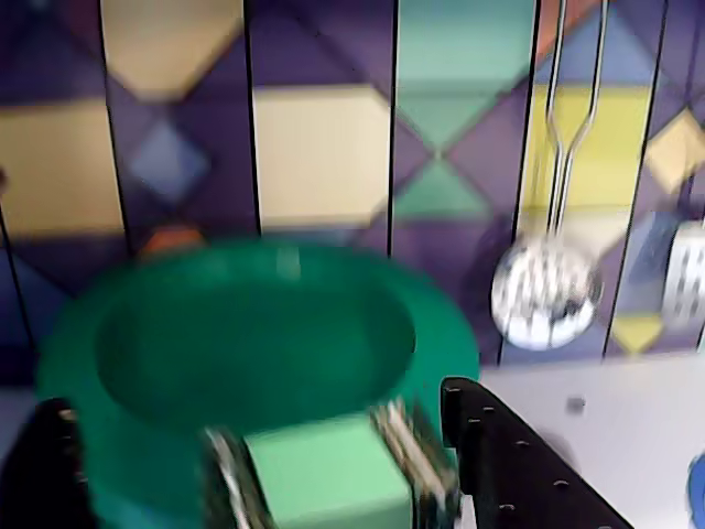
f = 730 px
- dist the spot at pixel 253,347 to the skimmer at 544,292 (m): 0.141
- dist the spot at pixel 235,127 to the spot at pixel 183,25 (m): 0.048
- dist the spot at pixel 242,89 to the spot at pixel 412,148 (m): 0.079
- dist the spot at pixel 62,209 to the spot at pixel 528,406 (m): 0.247
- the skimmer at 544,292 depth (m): 0.348
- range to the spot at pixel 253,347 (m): 0.317
